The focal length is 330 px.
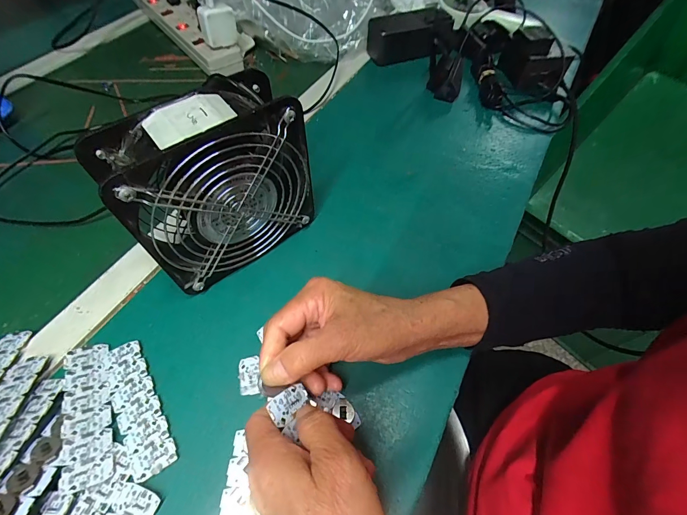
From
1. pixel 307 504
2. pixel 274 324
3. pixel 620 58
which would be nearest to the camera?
pixel 307 504

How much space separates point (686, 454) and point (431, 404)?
14.1cm

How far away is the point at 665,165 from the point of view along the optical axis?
1009 millimetres

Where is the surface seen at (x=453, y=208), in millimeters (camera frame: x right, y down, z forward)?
(123, -55, 373)

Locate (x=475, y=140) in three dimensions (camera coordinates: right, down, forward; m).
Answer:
(0.174, -0.155, 0.438)

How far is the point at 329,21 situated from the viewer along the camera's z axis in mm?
561

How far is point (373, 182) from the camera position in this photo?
0.40 metres

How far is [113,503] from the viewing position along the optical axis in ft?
0.74

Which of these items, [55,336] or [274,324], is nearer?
[274,324]

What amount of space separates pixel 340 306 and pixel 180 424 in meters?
0.16

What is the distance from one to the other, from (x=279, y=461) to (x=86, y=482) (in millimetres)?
163

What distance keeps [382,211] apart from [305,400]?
22.3 centimetres

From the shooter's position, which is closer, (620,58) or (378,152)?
(378,152)

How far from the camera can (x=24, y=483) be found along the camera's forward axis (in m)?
0.22

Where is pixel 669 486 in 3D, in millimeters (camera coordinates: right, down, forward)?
(164, 115, 167)

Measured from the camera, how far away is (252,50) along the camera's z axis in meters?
0.57

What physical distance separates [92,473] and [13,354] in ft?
0.44

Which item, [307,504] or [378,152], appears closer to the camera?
[307,504]

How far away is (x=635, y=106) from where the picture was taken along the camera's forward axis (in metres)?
1.03

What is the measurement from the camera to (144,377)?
271 mm

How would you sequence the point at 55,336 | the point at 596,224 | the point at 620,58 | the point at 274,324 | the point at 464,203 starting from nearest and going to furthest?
the point at 274,324 → the point at 55,336 → the point at 464,203 → the point at 620,58 → the point at 596,224

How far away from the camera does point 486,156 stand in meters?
0.42

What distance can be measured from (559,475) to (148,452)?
30.2 centimetres
